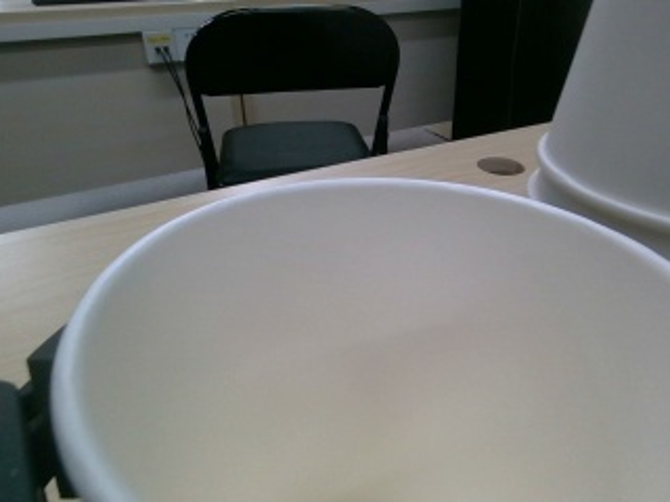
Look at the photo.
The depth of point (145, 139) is 138 cm.
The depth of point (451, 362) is 9 cm.
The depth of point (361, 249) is 9 cm.
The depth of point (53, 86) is 121 cm.
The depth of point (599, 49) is 11 cm.
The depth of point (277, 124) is 135 cm.
